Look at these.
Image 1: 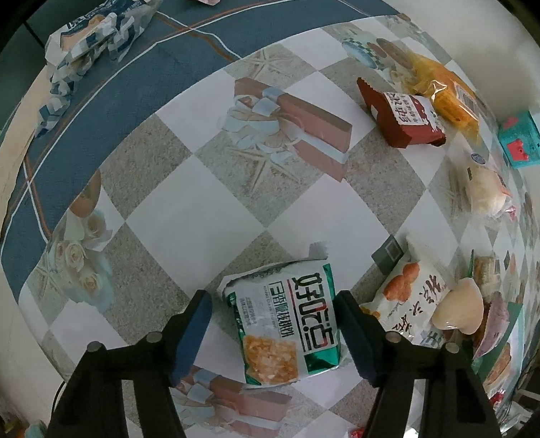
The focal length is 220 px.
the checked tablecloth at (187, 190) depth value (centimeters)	12.8
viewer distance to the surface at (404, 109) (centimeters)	12.9
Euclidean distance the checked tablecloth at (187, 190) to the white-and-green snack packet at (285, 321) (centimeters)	9.4
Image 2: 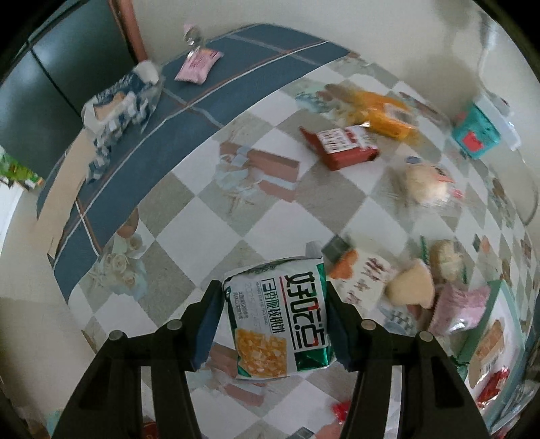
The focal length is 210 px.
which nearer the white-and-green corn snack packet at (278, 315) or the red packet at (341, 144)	white-and-green corn snack packet
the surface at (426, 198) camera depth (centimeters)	16.9
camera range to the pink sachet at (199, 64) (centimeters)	23.4
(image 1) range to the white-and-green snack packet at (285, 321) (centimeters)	9.7
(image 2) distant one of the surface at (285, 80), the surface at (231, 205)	surface at (285, 80)
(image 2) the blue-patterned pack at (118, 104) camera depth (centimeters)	21.2
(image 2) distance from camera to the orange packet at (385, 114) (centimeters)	19.4
